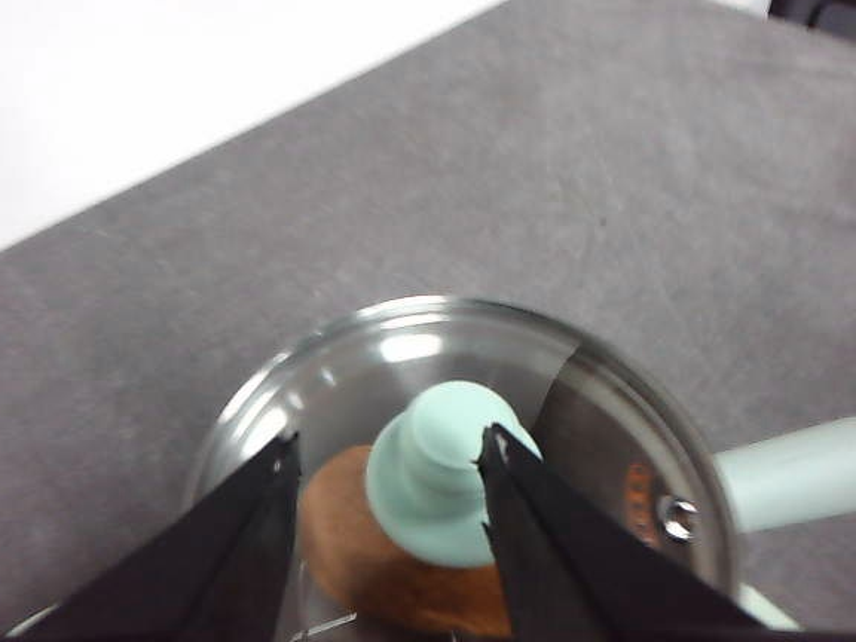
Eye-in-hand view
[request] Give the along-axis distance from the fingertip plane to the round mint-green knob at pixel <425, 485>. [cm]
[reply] Around 3.9 centimeters.
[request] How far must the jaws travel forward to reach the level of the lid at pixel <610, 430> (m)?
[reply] Around 0.086 meters.
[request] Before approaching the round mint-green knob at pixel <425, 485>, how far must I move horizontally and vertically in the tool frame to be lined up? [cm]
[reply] Right 0.8 centimeters, down 3.8 centimeters.
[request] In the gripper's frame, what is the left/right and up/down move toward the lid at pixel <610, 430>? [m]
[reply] Right 0.071 meters, down 0.051 meters.
